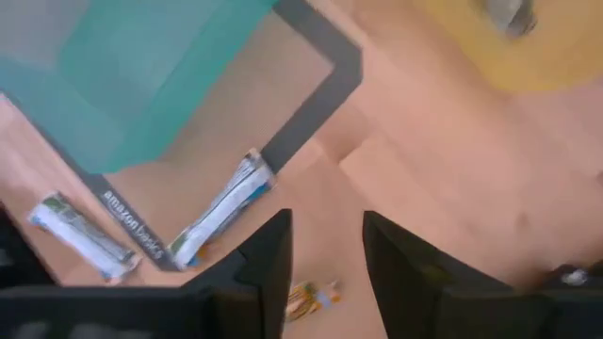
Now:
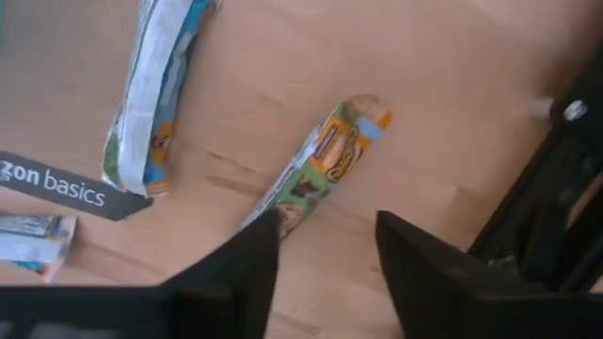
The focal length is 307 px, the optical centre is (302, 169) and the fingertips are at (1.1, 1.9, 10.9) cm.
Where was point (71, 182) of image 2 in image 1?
[151, 237]
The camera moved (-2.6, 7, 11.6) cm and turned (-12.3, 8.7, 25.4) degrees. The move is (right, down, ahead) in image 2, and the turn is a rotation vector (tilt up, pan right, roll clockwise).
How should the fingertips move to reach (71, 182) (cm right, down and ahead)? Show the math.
Same point in image 1: (151, 237)
Lens distortion: small
With the camera's turn undone = (151, 237) rotated by (12.3, -8.7, -25.4) degrees = (131, 245)
Shift in y = 245 - 182 = 63 px
Pixels from centre = 245 - 169 = 76 px
Depth = (focal length * move down - pixels from centre * move ahead) / shift = (307 * 7 - 76 * 11.6) / 63 = (2149 - 881.6) / 63 = 1267.4 / 63 = 20.1 cm
Right of the camera ~ -15.4 cm
Down from the camera ~ 0.8 cm
From the fingertips = (right, down, depth) - fingertips = (-15.4, 0.8, 20.1) - (1.1, 1.9, 10.9) = (-16.5, -1.1, 9.2) cm
Between the fingers? no
